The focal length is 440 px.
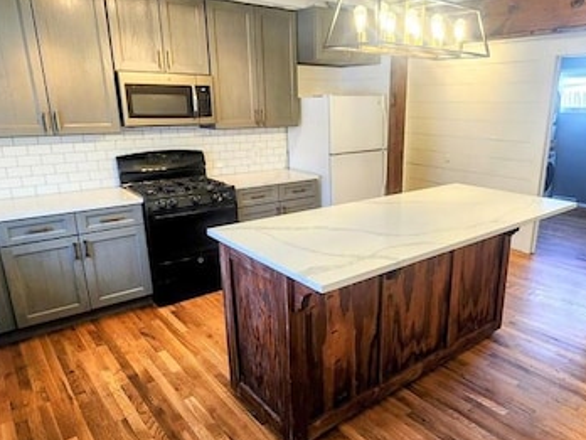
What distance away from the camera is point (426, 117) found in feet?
16.6

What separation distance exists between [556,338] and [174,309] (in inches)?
112

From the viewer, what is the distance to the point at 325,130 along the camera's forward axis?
4.15m

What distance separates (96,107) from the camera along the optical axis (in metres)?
3.45

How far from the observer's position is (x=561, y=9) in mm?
3506

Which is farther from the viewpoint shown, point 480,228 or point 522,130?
point 522,130

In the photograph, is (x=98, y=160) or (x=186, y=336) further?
(x=98, y=160)

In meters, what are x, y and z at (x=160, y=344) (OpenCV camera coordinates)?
(-0.86, 0.84, 3.06)

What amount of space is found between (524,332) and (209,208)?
2.55m

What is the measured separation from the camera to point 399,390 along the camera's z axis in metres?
2.42

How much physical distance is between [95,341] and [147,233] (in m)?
0.83

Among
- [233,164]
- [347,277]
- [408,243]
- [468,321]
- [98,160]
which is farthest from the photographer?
[233,164]

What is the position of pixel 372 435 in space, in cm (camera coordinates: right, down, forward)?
(40, 107, 211)

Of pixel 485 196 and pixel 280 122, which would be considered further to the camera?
pixel 280 122

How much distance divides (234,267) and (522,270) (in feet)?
10.1

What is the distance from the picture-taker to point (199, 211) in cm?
359

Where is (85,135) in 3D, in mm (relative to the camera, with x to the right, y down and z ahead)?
(-1581, -645, 3661)

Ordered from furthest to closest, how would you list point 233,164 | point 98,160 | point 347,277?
point 233,164, point 98,160, point 347,277

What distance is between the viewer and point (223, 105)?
3.96 meters

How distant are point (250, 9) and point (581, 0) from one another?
274cm

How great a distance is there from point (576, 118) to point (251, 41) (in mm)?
5278

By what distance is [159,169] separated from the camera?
3.93m

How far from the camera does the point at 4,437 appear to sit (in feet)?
7.44
